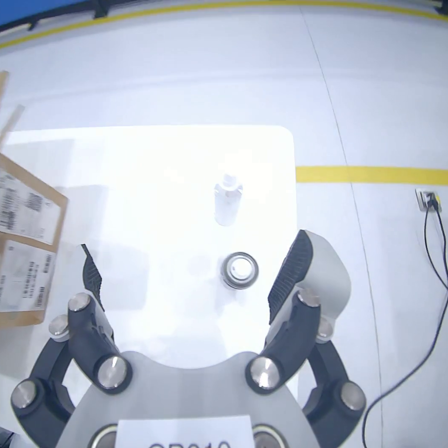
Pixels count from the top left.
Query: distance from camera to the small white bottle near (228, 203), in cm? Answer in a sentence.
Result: The small white bottle near (228, 203) has a depth from the camera of 28.3 cm.
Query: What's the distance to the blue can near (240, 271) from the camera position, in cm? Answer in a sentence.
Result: Seen from the camera, the blue can near (240, 271) lies at a depth of 22.8 cm.
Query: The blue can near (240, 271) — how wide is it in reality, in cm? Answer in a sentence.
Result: The blue can near (240, 271) is roughly 4.3 cm across.
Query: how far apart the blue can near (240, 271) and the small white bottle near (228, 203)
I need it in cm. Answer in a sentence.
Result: Between the blue can near (240, 271) and the small white bottle near (228, 203), the distance is 9.7 cm.
